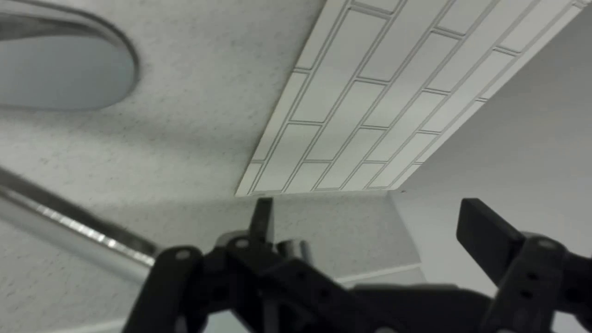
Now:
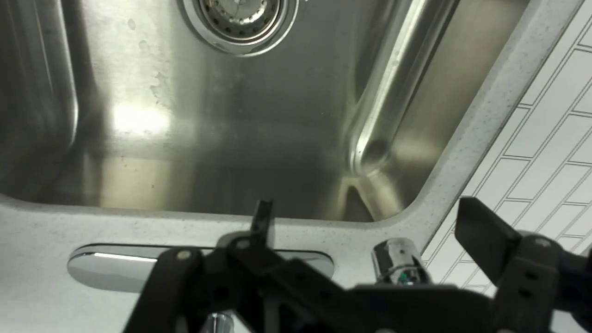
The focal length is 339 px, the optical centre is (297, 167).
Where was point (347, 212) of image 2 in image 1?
out of view
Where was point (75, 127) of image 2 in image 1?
out of view
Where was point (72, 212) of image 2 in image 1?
out of view
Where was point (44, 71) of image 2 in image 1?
out of view
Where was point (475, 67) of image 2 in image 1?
out of view
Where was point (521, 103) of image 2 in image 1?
out of view
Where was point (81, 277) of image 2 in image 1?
out of view
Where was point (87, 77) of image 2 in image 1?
out of view
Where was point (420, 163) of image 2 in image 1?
out of view
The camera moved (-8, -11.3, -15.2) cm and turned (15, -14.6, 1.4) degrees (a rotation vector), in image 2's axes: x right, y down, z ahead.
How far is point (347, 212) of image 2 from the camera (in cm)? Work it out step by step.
In image 1: out of view, so can't triangulate
Depth by eye ≈ 39.6 cm
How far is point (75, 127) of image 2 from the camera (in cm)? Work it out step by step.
In image 1: out of view, so can't triangulate
Depth by eye ≈ 36.6 cm
